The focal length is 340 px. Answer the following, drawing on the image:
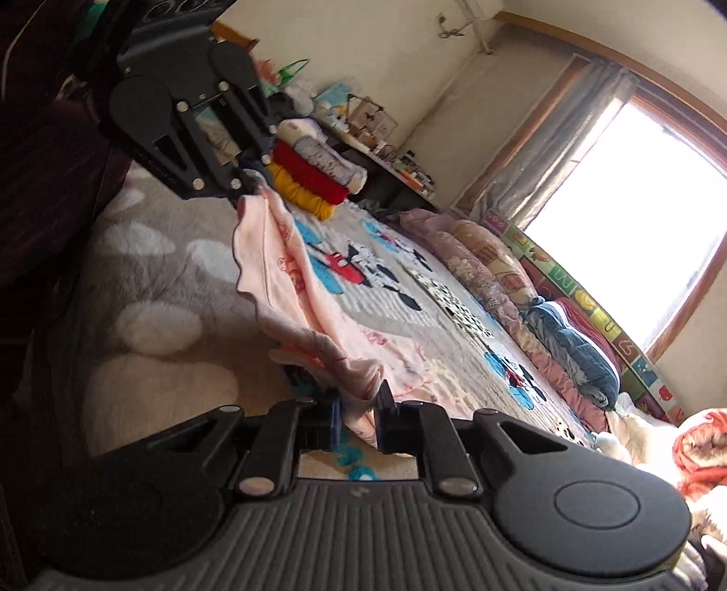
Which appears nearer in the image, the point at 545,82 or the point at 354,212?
the point at 354,212

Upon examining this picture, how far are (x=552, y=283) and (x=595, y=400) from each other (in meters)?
0.77

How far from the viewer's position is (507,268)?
4.923 ft

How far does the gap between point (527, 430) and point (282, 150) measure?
28.31 inches

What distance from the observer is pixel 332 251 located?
2.064 feet

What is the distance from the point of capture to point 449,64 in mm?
2149

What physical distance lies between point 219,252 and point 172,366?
0.621 feet

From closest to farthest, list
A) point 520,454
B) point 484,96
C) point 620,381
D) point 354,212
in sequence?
1. point 520,454
2. point 354,212
3. point 620,381
4. point 484,96

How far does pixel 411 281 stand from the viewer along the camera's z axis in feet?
2.85

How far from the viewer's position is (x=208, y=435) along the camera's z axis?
6.9cm

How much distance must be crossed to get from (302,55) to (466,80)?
1326mm

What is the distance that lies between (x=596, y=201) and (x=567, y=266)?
1.424ft

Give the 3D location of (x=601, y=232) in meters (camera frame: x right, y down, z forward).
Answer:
(1.320, -0.361, 1.548)

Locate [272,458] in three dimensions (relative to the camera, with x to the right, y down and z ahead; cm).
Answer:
(-1.8, 3.3, 6.3)

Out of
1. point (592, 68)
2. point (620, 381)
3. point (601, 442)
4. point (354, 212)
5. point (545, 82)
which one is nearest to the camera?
point (601, 442)

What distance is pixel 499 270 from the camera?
1.51 metres

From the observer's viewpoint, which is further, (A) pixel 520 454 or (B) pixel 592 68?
(B) pixel 592 68

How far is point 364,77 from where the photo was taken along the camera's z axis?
191.2 cm

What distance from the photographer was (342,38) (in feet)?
5.39

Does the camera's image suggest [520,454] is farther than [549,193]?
No

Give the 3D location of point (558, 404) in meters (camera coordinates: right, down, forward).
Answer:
(0.639, 0.352, 0.951)

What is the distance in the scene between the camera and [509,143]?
6.391 ft

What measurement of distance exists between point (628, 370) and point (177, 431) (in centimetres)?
190.4
